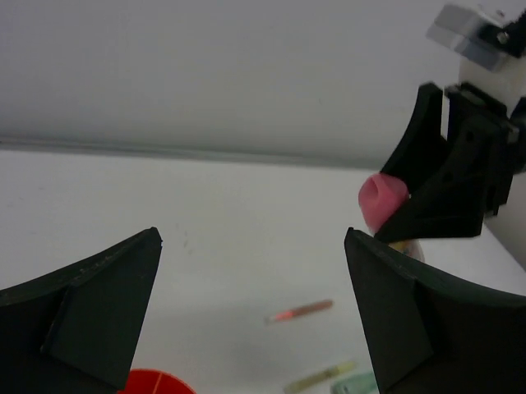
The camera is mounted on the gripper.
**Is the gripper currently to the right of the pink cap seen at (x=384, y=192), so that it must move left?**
nope

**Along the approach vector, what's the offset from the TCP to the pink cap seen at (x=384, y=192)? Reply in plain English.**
Ignoring sideways offset, the pink cap seen at (x=384, y=192) is ahead of the fingertips along the gripper's pointing direction by 9.0cm.

